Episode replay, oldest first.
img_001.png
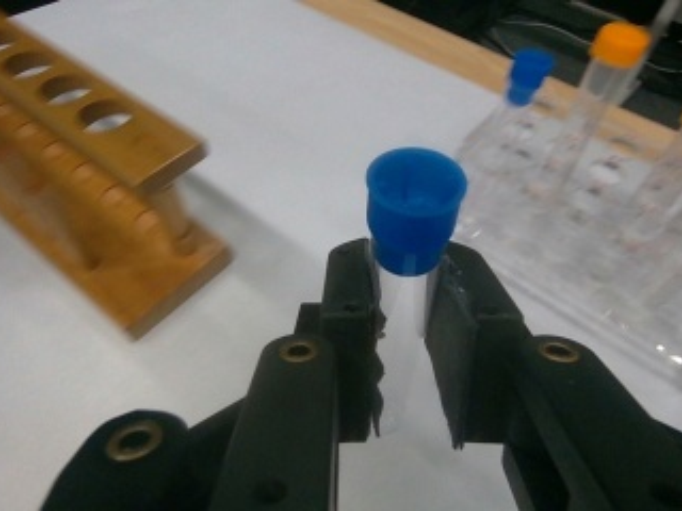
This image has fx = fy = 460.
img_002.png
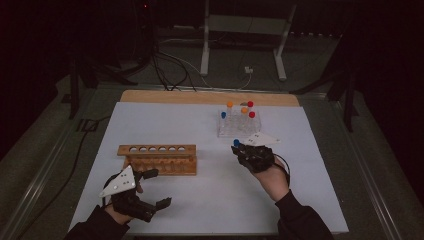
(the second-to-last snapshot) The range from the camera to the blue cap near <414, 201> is 0.069 metres.
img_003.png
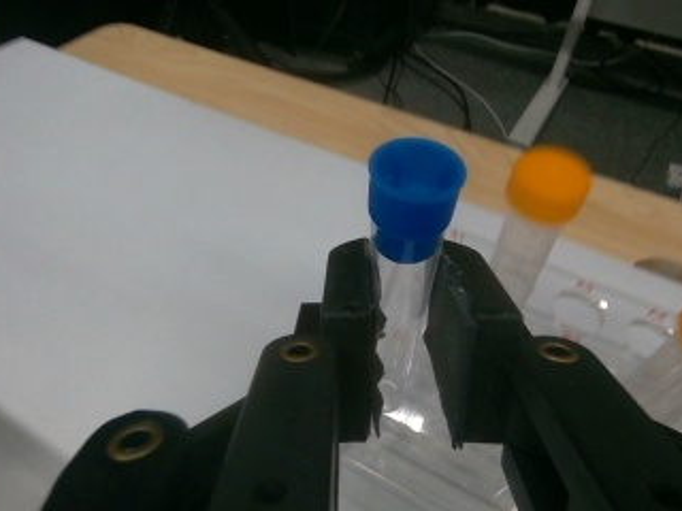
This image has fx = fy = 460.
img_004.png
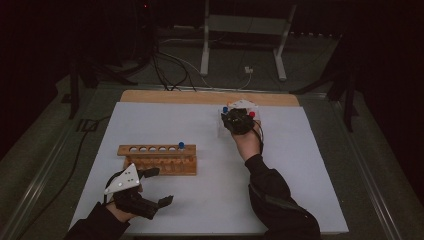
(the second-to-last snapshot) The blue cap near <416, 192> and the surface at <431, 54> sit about 1.808 metres from each other.
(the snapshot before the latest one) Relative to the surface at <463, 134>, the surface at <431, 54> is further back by 1.320 metres.
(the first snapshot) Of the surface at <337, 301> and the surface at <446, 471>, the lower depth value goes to the surface at <337, 301>.
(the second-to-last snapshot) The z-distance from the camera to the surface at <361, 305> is 0.077 metres.
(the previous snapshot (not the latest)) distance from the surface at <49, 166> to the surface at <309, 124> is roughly 0.186 metres
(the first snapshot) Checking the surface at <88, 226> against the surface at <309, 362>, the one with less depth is the surface at <309, 362>.
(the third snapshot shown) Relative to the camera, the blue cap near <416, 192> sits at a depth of 0.065 metres.
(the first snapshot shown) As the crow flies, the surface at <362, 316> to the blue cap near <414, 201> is 0.020 metres.
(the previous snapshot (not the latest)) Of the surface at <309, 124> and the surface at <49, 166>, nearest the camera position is the surface at <49, 166>.
